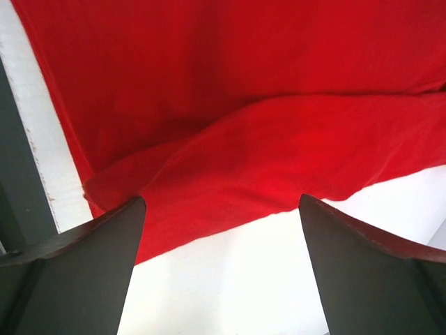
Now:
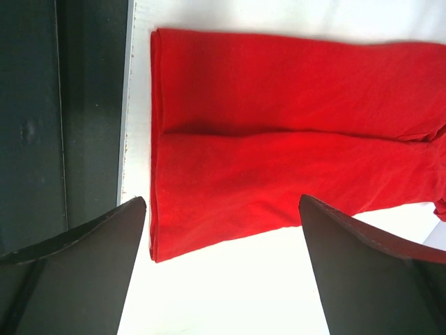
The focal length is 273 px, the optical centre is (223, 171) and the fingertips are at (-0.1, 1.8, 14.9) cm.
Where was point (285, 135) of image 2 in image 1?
[252, 108]
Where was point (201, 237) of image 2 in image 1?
[168, 240]
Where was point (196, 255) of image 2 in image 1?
[170, 256]
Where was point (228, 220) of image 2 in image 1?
[198, 217]
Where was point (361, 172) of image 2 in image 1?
[362, 138]
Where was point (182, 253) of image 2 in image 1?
[151, 257]
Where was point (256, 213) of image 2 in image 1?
[231, 202]
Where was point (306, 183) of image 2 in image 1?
[292, 160]
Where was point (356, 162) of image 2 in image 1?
[354, 128]
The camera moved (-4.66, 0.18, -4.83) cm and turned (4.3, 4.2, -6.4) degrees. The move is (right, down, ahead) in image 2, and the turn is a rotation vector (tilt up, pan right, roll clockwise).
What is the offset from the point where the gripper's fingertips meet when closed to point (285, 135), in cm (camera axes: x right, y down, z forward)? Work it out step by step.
In image 1: (252, 108)
Lens distortion: small
Corrected for the turn = (252, 108) rotated by (-4.3, -4.2, 6.4) degrees = (237, 132)
Disparity in x = 237 − 285 = -48 px
Pixels from centre = 237 − 223 = 14 px
Depth = (focal length × move right − pixels from centre × move ahead) / disparity = (273 × (-4.66) − 14 × (-4.83)) / (-48) = (-1272.18 − (-67.62)) / (-48) = -1204.56 / (-48) = 25.1 cm
Right of the camera = (x − centre x) × depth / focal length = (285 − 223) × 25.1 / 273 = 5.7 cm
Down from the camera = (y − centre y) × depth / focal length = (135 − 171) × 25.1 / 273 = -3.3 cm
Offset = (right, down, depth) − fingertips = (5.7, -3.3, 25.1) − (-0.1, 1.8, 14.9) = (5.8, -5.1, 10.2) cm
Between the fingers? no
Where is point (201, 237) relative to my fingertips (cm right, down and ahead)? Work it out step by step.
In image 1: (168, 240)
Lens distortion: small
Corrected for the turn = (168, 240) rotated by (-4.3, -4.2, 6.4) degrees = (137, 256)
Disparity in x = 137 − 201 = -64 px
Pixels from centre = 137 − 223 = -86 px
Depth = (focal length × move right − pixels from centre × move ahead) / disparity = (273 × (-4.66) − (-86) × (-4.83)) / (-64) = (-1272.18 − 415.38) / (-64) = -1687.56 / (-64) = 26.4 cm
Right of the camera = (x − centre x) × depth / focal length = (201 − 223) × 26.4 / 273 = -2.1 cm
Down from the camera = (y − centre y) × depth / focal length = (237 − 171) × 26.4 / 273 = 6.4 cm
Offset = (right, down, depth) − fingertips = (-2.1, 6.4, 26.4) − (-0.1, 1.8, 14.9) = (-2.0, 4.6, 11.5) cm
Between the fingers? no
